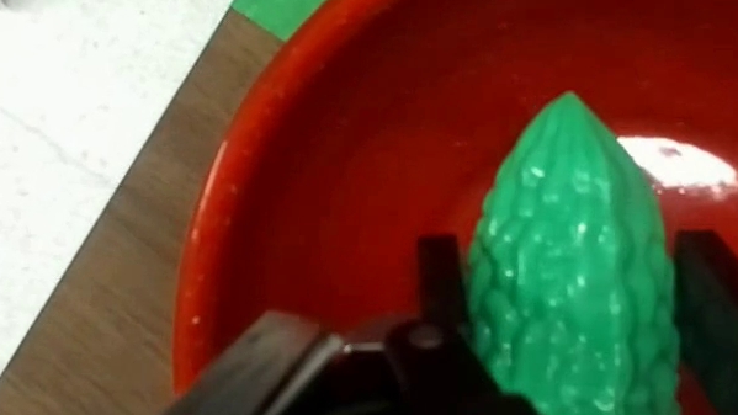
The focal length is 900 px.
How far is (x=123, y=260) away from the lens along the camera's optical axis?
0.226 metres

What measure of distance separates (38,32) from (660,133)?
0.989 meters

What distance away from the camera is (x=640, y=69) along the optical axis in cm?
18.1

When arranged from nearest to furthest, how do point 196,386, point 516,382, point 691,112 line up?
1. point 196,386
2. point 516,382
3. point 691,112

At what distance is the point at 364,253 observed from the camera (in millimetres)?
192

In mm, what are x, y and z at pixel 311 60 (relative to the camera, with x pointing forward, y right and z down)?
(159, -10, -26)

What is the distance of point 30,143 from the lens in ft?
3.453

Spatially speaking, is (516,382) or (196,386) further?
(516,382)

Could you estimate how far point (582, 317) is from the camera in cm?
15.0

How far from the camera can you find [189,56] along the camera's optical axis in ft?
3.318

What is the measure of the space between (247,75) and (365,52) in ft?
0.202

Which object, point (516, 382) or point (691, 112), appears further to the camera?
point (691, 112)

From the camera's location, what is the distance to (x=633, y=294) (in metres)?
0.152

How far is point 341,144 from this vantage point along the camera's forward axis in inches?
7.01

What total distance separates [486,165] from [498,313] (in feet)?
0.159

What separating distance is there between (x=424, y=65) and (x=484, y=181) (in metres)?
0.034

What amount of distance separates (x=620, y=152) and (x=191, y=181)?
0.108 m

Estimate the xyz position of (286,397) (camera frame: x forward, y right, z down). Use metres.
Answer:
(0.111, -0.010, 0.023)

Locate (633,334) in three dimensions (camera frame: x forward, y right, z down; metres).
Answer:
(0.151, 0.045, 0.022)

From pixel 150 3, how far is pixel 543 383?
3.122 feet

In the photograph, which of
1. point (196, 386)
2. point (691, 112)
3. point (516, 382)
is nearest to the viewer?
point (196, 386)

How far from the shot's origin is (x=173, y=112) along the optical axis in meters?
0.225
